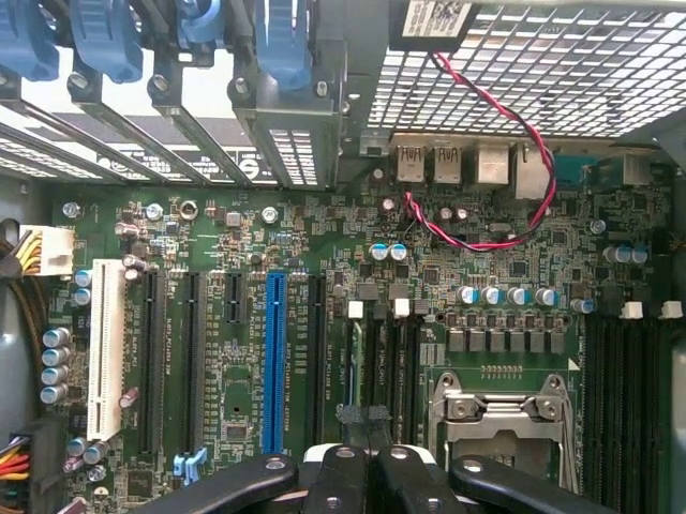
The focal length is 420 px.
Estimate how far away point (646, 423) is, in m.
0.219
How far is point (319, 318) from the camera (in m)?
0.210
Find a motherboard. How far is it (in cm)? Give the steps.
Location: (280, 310)
Edges: (70, 348), (585, 325)
Span in pixels = sqrt((585 - 70)^2 + (348 - 325)^2) = 516 px
Real span: about 26.8 cm
Distance from the camera = focal length * real span / span in pixels = 420 * 26.8 / 516 = 21.8 cm
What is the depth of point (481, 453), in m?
0.215
